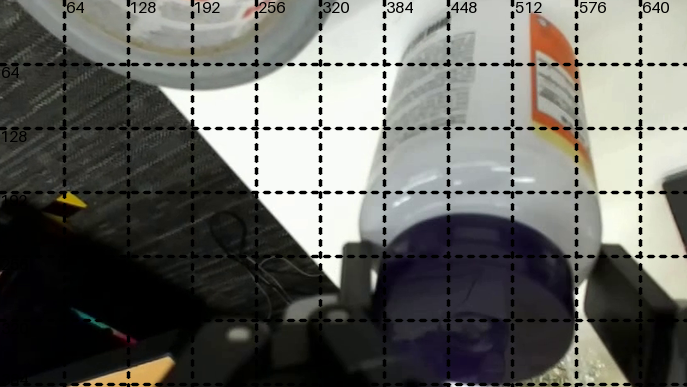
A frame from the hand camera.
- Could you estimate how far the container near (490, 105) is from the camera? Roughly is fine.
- 15 centimetres
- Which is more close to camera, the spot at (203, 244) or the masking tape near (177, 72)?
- the masking tape near (177, 72)
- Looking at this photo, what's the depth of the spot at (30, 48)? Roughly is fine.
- 120 centimetres
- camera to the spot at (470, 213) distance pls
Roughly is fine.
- 14 centimetres
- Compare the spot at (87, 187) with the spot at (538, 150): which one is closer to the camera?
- the spot at (538, 150)
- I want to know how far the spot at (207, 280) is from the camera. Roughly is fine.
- 156 centimetres
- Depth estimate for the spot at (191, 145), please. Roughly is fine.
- 127 centimetres
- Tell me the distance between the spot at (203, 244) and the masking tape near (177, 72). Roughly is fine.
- 132 centimetres
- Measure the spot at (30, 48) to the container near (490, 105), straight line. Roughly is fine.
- 125 centimetres
